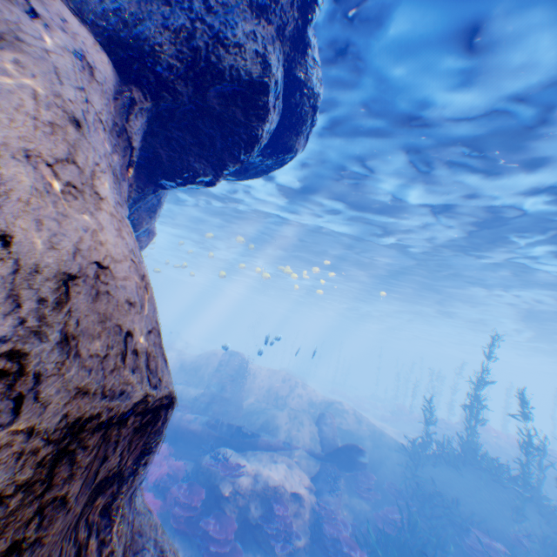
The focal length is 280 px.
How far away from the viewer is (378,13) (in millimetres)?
5930

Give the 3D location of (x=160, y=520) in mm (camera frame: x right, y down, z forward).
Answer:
(-3870, 7955, 9141)

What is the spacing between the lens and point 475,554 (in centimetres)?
1023

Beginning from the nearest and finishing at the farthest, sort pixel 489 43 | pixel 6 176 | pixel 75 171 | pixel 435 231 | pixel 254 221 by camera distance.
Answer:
1. pixel 6 176
2. pixel 75 171
3. pixel 489 43
4. pixel 435 231
5. pixel 254 221

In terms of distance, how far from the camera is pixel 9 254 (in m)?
1.36

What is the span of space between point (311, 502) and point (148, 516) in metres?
10.3

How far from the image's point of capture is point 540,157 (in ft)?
27.0

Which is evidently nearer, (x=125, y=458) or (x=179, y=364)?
(x=125, y=458)

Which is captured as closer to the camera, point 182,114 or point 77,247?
point 77,247

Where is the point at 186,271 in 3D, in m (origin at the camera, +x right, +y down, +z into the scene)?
(-18.01, -1.28, 54.62)

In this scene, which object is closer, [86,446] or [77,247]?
[86,446]

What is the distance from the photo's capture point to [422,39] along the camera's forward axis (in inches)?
243

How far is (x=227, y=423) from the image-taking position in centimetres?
1361

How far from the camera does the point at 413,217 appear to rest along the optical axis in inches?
523

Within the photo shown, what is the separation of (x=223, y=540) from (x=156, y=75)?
1194 cm

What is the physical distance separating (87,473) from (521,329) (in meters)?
36.8

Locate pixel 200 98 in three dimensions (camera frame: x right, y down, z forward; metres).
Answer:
(-1.04, -2.39, 3.71)

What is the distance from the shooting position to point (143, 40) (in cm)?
313

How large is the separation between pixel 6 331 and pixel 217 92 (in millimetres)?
3668

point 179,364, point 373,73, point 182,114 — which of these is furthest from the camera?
point 179,364

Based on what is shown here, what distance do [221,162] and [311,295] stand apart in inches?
1505

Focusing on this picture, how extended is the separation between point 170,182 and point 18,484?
438 centimetres

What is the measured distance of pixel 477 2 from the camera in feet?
17.5
